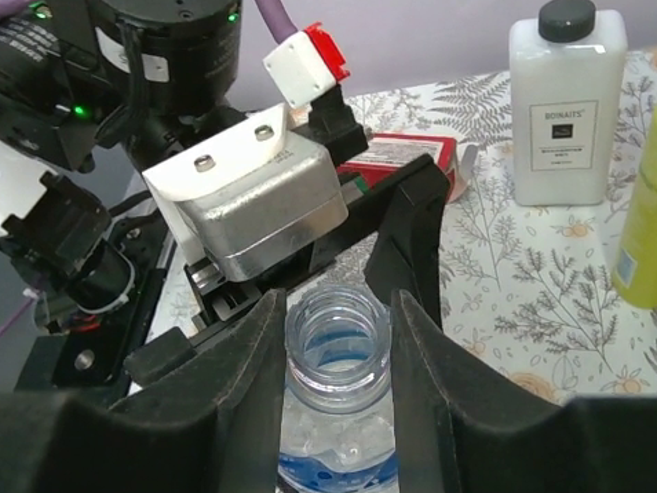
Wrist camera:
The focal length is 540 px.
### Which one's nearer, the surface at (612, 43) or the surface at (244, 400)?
the surface at (244, 400)

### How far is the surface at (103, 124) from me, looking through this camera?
23.7 cm

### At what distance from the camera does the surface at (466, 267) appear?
46.2 cm

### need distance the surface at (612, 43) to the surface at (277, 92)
45.6 cm

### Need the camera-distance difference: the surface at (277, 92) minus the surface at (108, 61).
50.7 cm

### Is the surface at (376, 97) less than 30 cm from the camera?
no

